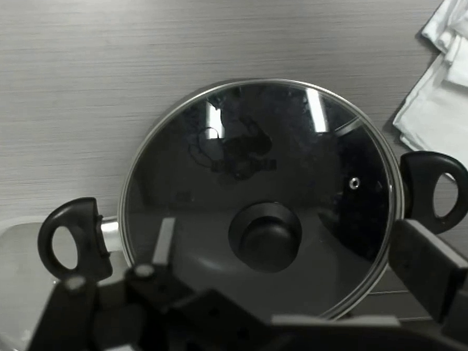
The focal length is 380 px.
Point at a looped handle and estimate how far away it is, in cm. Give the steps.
Pixel: (419, 183)
Opposite edges: (433, 152), (442, 232)
Size in pixels = √((442 − 433)² + (232 − 152)²) = 81 px
Real size ≈ 7.2 cm
Depth = focal length × real size ÷ size in pixels = 380 × 7.2 ÷ 81 = 33.8 cm
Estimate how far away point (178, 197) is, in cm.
32.9
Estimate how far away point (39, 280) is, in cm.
47.3
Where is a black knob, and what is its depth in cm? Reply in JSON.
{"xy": [270, 243], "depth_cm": 28.7}
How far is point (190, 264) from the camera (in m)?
0.342
